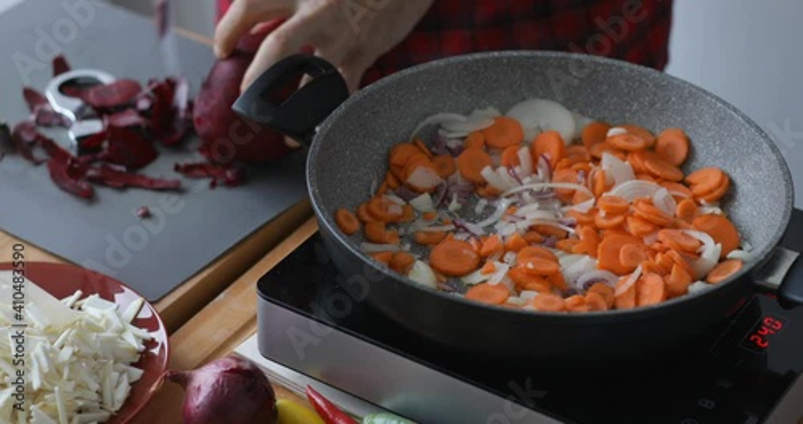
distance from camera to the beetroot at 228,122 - 1304 mm
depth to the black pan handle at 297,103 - 1132 mm
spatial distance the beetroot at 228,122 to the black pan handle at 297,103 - 182 mm
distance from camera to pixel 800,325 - 1088 mm
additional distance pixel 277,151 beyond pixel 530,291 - 274 mm
